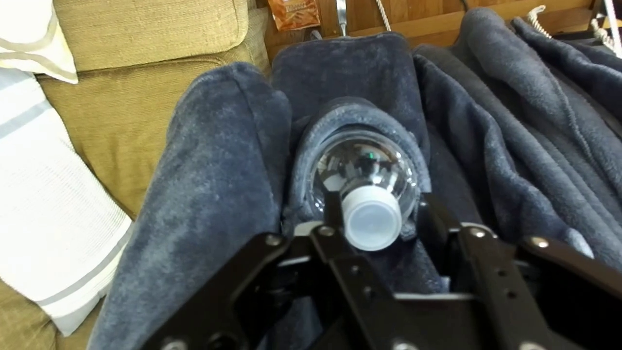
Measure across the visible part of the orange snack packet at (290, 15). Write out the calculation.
True size ≈ 13.7 cm
Endpoints: (273, 15), (319, 15)
Size in pixels = 319 − 273 = 46 px
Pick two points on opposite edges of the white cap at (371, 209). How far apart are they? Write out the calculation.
True size ≈ 3.0 cm
Endpoints: (369, 185), (376, 250)
Size in pixels = √((376 − 369)² + (250 − 185)²) = 65 px
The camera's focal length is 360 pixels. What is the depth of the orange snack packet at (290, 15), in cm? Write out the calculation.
Depth = focal length × true size ÷ size in pixels = 360 × 13.7 ÷ 46 = 107.2 cm
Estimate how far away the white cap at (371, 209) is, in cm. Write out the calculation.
Depth = focal length × true size ÷ size in pixels = 360 × 3.0 ÷ 65 = 16.6 cm
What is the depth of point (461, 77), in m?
0.470
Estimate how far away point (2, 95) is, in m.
0.696
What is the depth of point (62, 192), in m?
0.827
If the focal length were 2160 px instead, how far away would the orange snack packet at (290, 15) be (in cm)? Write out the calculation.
Depth = focal length × true size ÷ size in pixels = 2160 × 13.7 ÷ 46 = 643.3 cm
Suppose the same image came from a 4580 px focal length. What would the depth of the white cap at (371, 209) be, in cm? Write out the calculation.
Depth = focal length × true size ÷ size in pixels = 4580 × 3.0 ÷ 65 = 211.4 cm
